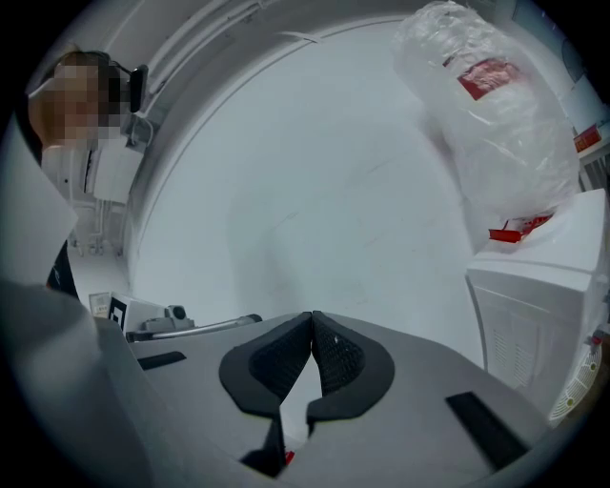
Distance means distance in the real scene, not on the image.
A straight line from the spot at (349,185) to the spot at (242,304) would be 503 mm long.
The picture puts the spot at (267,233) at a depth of 422 mm.
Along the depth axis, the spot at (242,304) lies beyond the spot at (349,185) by 113 mm.
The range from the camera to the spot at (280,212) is 408 mm.
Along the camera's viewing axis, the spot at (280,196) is 410 mm out.
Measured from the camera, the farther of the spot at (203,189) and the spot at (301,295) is the spot at (203,189).
